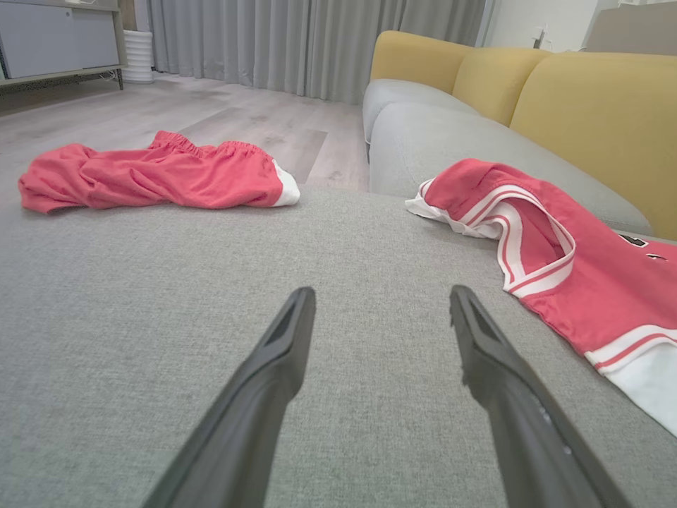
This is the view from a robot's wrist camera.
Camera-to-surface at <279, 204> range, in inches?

14.3 in

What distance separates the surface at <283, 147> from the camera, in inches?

75.5 in

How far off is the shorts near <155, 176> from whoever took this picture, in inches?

13.9 in

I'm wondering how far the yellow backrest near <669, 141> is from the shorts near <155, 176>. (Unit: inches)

38.6 in

